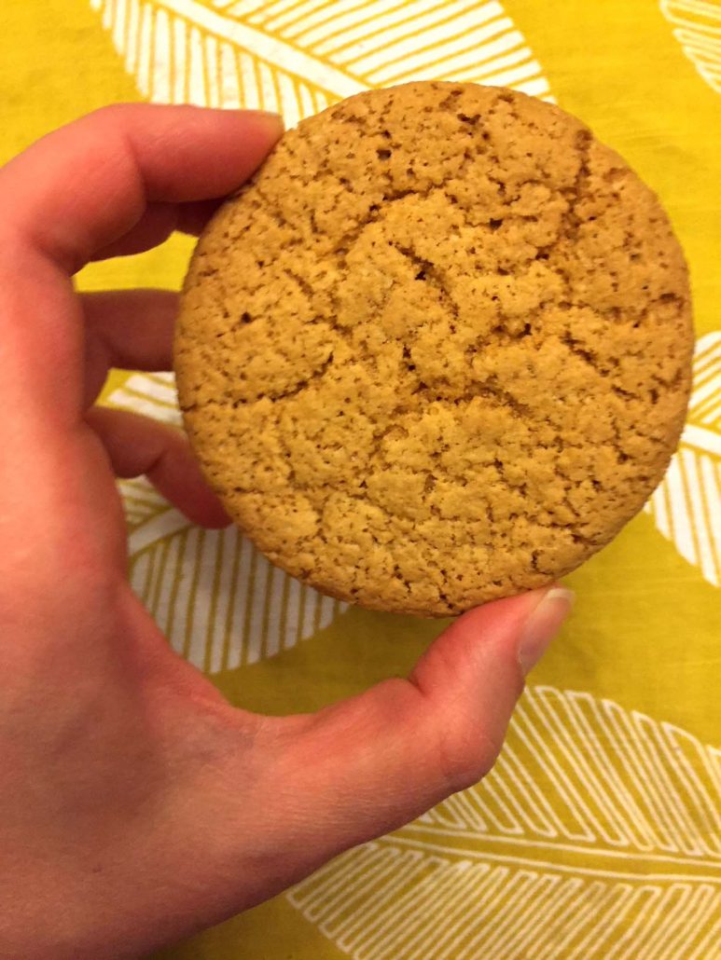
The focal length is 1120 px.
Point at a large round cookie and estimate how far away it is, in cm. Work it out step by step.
Pixel: (437, 348)
Edge pixels: (318, 585), (553, 109)
Size in the image = sqrt((553 - 318)**2 + (585 - 109)**2) = 531 px
Physical size ~ 9.0 cm
Depth = focal length * physical size / size in the image = 1120 * 9.0 / 531 = 19.0 cm
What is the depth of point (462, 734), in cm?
19.1
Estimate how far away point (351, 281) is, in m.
0.189
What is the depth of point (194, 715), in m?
0.187
